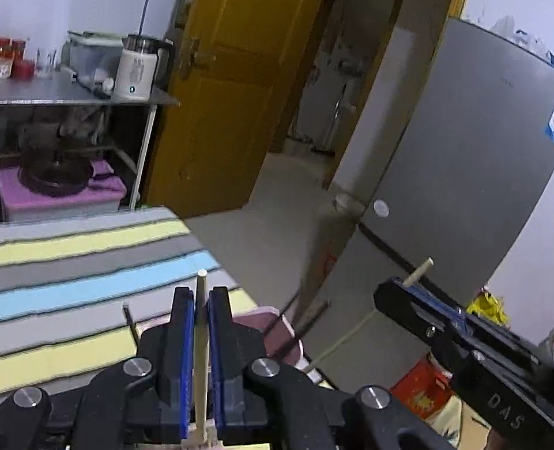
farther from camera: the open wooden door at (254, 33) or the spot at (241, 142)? the spot at (241, 142)
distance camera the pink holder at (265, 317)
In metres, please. approximately 0.37 m
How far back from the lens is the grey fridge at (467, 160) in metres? approximately 0.94 m
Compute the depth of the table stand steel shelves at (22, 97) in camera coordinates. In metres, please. approximately 0.87 m
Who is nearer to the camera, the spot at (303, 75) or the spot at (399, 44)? the spot at (399, 44)
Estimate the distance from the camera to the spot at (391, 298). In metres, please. approximately 0.18 m
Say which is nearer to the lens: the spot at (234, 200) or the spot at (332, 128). the spot at (234, 200)
